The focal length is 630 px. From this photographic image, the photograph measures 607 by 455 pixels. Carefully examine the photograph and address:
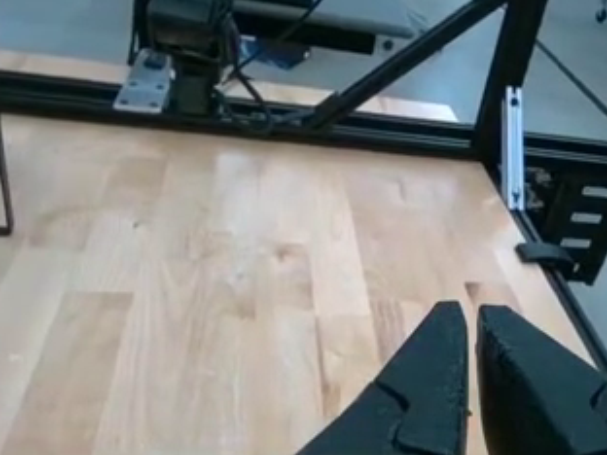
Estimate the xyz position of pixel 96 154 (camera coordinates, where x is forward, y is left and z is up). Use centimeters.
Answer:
(67.9, 20.6, 7.5)

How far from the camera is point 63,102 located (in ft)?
2.42

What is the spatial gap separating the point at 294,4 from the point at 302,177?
1.391 feet

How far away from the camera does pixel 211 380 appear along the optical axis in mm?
449

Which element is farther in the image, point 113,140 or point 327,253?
point 113,140

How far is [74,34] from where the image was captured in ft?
10.07

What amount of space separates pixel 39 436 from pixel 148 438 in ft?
0.20

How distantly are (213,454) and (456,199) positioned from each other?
1.346ft

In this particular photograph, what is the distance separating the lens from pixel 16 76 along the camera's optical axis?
0.77 m

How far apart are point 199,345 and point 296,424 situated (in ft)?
0.32

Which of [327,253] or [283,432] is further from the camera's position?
[327,253]

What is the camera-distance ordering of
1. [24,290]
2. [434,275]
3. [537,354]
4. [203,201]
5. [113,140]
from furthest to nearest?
[113,140] → [203,201] → [434,275] → [24,290] → [537,354]

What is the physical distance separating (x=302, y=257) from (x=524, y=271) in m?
0.22

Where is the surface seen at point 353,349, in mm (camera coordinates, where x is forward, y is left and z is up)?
(486, -40, -93)

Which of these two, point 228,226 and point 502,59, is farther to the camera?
point 502,59

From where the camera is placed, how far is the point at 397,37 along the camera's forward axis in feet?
3.37

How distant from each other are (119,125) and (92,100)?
0.05 metres

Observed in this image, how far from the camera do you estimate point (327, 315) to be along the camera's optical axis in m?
0.52

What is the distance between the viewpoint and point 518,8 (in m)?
0.69

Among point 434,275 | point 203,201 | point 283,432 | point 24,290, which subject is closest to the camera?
point 283,432

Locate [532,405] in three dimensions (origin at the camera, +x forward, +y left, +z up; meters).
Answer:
(0.069, -0.026, -0.020)

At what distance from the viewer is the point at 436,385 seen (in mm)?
73

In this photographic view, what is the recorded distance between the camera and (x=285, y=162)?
71.9cm
